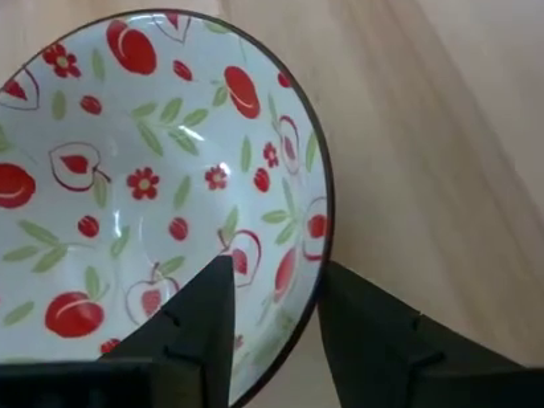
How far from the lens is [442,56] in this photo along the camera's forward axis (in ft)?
0.541

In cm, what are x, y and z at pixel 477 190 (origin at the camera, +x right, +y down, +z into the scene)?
(6.9, -0.5, 15.0)

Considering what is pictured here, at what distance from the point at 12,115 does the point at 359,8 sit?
0.142 meters

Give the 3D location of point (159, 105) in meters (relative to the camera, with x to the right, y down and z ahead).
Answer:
(-0.041, -0.036, 0.154)

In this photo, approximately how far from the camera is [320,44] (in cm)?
18.0

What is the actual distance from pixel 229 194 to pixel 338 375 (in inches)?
3.24

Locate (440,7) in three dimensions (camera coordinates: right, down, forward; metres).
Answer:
(0.065, -0.076, 0.170)

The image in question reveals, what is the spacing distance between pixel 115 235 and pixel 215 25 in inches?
3.48

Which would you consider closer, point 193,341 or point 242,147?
point 193,341

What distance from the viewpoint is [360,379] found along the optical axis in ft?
0.261

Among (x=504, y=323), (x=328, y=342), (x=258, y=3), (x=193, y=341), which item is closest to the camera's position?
(x=193, y=341)

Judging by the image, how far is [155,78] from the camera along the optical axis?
0.148m

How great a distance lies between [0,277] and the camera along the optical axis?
0.472ft

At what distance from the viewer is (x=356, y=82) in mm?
172

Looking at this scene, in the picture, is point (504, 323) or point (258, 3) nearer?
point (504, 323)

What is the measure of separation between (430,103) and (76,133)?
13.2cm

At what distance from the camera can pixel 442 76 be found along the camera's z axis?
16.3cm

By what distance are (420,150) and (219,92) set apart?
75 millimetres

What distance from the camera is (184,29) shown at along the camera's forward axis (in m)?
0.133

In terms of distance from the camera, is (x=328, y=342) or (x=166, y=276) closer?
(x=328, y=342)

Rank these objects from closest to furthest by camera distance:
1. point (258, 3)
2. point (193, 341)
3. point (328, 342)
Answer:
point (193, 341) < point (328, 342) < point (258, 3)

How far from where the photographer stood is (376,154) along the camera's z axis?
0.163 m

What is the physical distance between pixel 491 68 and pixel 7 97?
0.170 m
